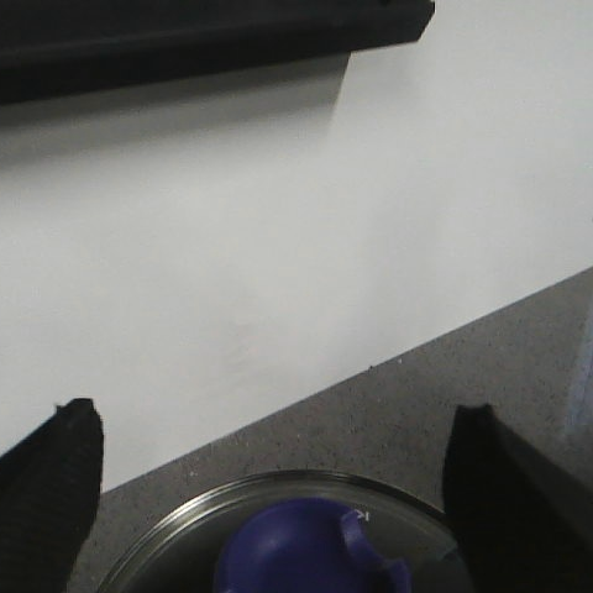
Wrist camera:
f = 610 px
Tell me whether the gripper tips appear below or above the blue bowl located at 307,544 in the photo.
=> Above.
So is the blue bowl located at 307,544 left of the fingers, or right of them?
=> Right.
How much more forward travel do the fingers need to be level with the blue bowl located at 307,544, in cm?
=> 5.7cm.
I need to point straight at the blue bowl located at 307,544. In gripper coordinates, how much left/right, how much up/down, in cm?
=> Right: 1.0cm; down: 8.0cm.
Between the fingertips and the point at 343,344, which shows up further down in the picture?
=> The fingertips.
